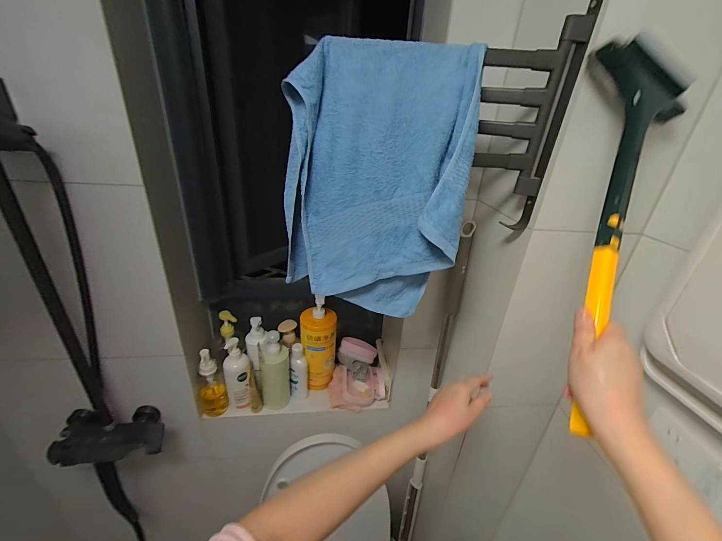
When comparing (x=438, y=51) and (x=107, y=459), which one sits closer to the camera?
(x=438, y=51)

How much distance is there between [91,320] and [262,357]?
0.372 m

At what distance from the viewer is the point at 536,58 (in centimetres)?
40.6

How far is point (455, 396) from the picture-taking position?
16.92 inches

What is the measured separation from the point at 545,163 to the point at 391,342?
607 mm

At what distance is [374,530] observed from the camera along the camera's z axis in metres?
1.040

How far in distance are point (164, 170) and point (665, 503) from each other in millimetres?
840

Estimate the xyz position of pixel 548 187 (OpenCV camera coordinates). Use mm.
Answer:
(278, -123, 465)

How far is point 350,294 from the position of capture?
1.589 ft

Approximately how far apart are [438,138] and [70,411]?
3.502 ft

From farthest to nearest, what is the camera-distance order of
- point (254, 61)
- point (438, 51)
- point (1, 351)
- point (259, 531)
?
point (254, 61), point (1, 351), point (438, 51), point (259, 531)

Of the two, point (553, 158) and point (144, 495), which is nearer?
point (553, 158)

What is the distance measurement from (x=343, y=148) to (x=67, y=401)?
0.942 metres

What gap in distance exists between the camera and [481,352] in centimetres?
65.3

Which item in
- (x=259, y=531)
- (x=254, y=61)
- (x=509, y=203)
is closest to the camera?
(x=259, y=531)

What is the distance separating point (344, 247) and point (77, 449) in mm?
799

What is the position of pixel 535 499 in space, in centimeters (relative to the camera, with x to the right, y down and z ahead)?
(44.5, 58.5, 79.6)

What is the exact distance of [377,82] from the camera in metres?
0.421

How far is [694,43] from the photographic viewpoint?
1.290 feet

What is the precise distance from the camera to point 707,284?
39.1 centimetres

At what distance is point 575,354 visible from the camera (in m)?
0.302

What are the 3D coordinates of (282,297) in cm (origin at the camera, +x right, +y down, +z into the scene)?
(-26.8, 9.3, 106.2)

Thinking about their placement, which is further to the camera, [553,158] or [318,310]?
[318,310]
